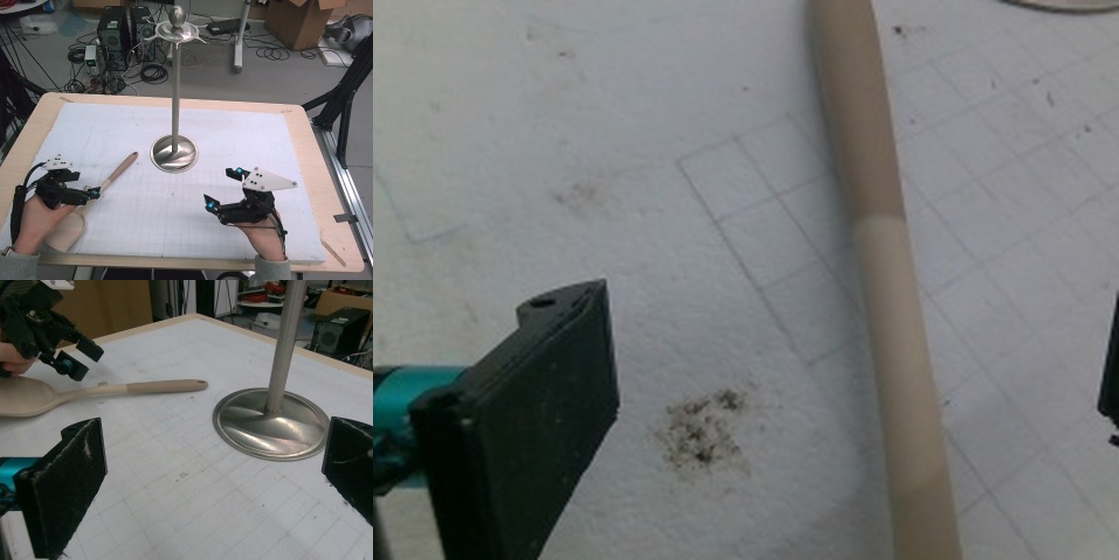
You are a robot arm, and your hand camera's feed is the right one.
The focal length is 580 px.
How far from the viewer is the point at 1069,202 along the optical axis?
17.2 centimetres

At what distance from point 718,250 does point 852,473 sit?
6.7 cm

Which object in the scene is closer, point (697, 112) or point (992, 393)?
point (992, 393)

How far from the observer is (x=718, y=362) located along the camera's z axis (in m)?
0.142

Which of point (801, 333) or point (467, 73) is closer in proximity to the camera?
point (801, 333)

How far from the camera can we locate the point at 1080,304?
155mm

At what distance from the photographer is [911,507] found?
0.124 meters

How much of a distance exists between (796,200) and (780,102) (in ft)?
0.126

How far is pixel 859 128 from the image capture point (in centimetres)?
17.1

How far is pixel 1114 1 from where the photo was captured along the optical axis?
0.220 m

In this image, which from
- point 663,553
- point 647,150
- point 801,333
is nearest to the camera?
point 663,553

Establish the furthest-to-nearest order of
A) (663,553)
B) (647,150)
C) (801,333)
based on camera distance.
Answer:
1. (647,150)
2. (801,333)
3. (663,553)

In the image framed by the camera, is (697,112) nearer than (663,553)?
No

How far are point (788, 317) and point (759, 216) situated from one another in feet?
0.104

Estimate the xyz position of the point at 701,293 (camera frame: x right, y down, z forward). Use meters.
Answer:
(-0.011, 0.003, 0.151)

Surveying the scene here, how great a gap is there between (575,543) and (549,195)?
0.089m

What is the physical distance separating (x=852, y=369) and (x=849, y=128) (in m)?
0.074

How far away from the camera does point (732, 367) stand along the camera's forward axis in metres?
0.142

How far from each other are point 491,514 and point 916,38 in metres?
0.200

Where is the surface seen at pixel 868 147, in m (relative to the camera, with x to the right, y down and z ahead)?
(0.036, -0.039, 0.168)

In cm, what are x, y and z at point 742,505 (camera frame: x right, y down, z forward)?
(0.0, 5.0, 12.7)

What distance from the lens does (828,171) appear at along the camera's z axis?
172 millimetres

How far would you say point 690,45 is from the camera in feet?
0.635
